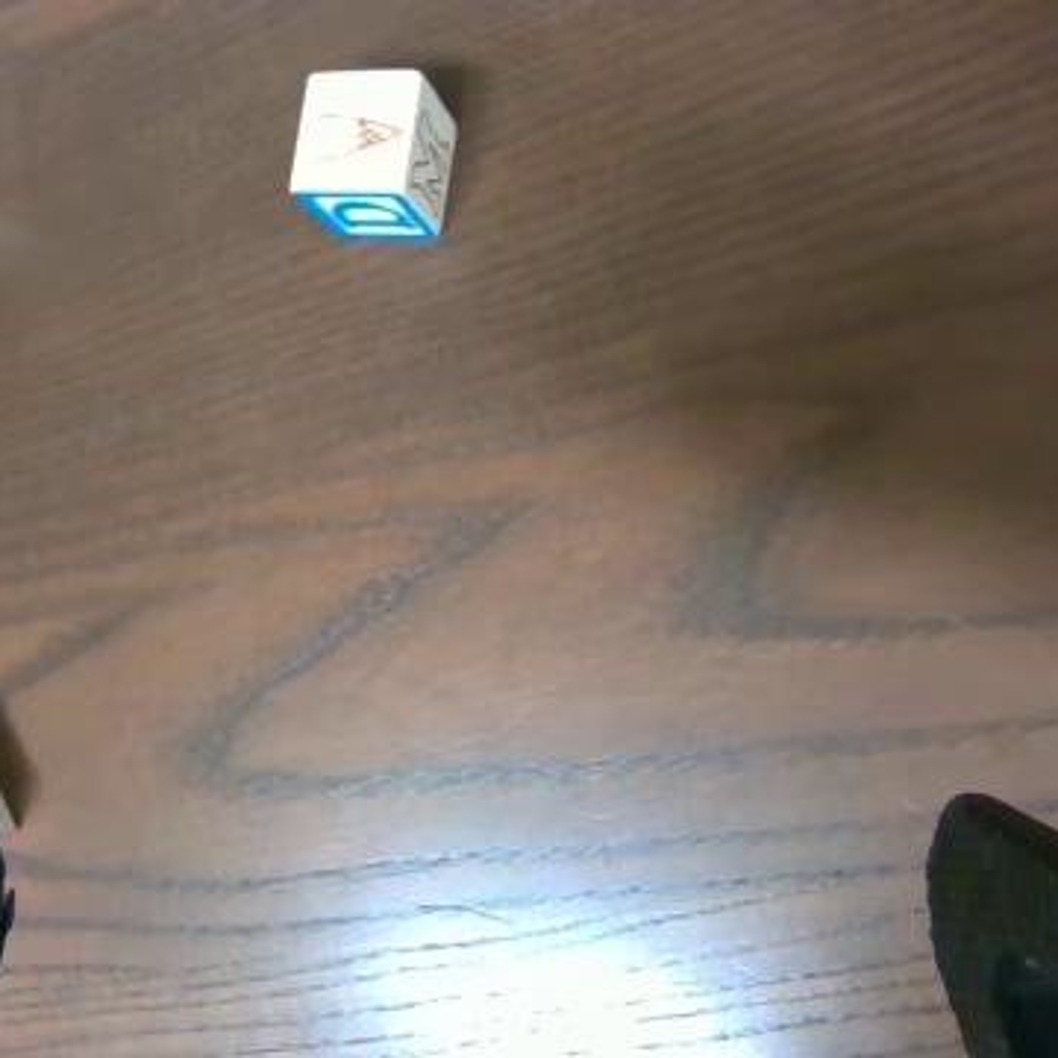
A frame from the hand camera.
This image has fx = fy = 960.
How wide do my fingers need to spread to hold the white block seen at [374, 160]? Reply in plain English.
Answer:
Measured across, the white block seen at [374, 160] comes to 38 mm.
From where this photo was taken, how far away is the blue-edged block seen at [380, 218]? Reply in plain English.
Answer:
From the lens, the blue-edged block seen at [380, 218] is about 238 mm away.
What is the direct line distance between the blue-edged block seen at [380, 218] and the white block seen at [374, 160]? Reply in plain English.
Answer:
From the blue-edged block seen at [380, 218] to the white block seen at [374, 160] it is 17 mm.
